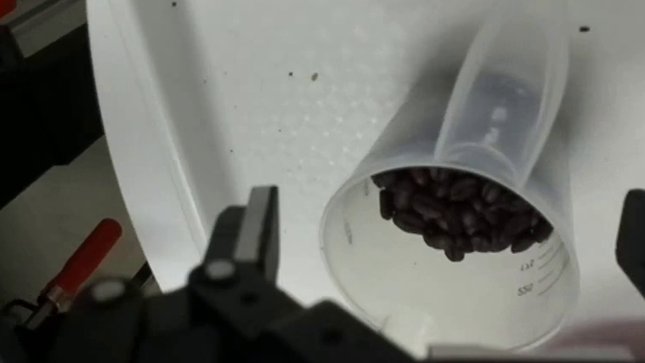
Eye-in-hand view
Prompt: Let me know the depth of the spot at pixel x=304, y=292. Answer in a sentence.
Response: That's 374 mm.

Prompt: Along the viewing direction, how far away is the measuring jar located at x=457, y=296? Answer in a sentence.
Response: The measuring jar located at x=457, y=296 sits about 239 mm away.

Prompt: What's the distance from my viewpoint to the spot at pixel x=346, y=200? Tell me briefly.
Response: About 221 mm.

